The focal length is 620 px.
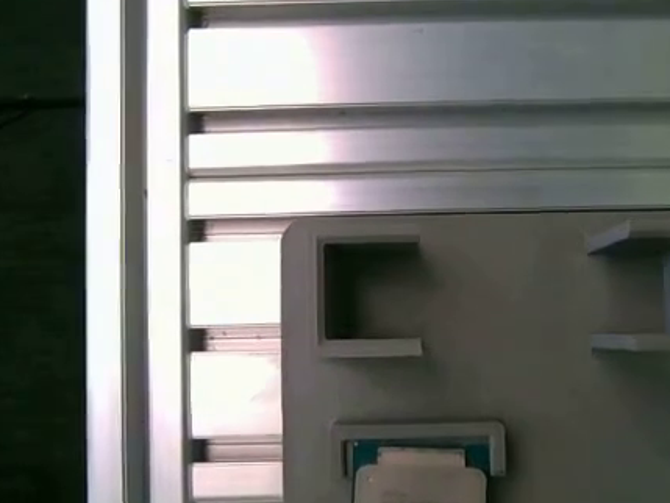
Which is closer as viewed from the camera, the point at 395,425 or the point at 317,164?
the point at 395,425

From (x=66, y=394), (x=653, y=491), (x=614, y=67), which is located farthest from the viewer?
(x=66, y=394)

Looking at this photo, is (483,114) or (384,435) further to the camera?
(483,114)

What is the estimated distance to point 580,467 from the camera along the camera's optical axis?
0.670 ft

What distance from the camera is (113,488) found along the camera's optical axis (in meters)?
0.224

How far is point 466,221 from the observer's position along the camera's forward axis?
0.718 ft

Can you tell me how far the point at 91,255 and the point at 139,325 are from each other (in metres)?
0.031

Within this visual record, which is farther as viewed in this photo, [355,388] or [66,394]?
[66,394]

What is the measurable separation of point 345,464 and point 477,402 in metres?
0.050

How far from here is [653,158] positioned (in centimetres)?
22.1

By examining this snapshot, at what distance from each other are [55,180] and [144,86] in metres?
0.994

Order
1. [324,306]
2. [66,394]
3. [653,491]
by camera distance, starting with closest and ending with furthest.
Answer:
[324,306] → [653,491] → [66,394]

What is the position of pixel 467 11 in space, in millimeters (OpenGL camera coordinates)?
(50, 90, -235)

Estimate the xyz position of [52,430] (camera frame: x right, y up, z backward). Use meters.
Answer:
(-0.485, -0.308, -1.084)

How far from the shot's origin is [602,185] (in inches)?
8.71

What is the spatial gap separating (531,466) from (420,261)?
8.1 centimetres

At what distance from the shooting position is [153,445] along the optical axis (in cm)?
22.5

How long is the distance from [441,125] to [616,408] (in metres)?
0.119

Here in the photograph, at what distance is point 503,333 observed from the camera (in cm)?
21.2

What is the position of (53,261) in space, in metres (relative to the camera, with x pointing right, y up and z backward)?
(-0.489, -0.019, -1.123)

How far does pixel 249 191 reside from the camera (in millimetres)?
233

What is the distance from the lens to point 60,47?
117.1cm

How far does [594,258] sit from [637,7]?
0.323ft
